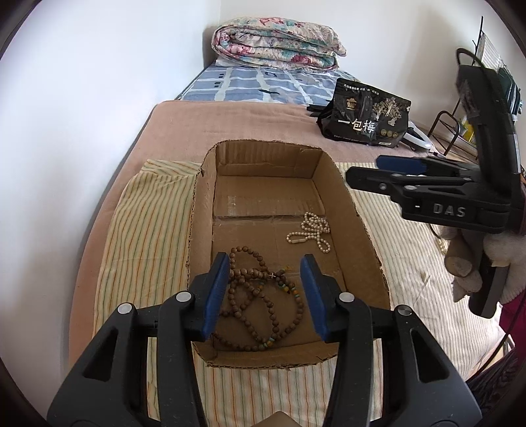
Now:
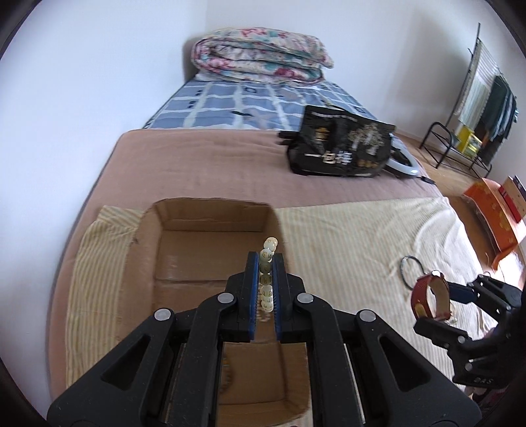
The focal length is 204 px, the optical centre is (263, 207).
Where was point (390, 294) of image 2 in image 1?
[423, 239]
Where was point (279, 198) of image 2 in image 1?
hidden
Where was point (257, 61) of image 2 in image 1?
[275, 48]
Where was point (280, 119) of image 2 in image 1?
[304, 98]
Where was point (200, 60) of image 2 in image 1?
[220, 46]
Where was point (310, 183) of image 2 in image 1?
[342, 147]
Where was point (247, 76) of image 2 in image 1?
[265, 62]
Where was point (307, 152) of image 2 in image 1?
[339, 119]
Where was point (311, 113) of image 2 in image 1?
[342, 85]
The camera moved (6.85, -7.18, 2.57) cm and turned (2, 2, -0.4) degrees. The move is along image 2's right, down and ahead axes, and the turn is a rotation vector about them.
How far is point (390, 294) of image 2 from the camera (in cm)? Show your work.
Match in image 1: (423, 239)
Lens distortion: too large to triangulate
Depth ≈ 25.5 cm
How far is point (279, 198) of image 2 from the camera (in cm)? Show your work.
Match in image 1: hidden, so can't triangulate
Depth ≈ 36.4 cm
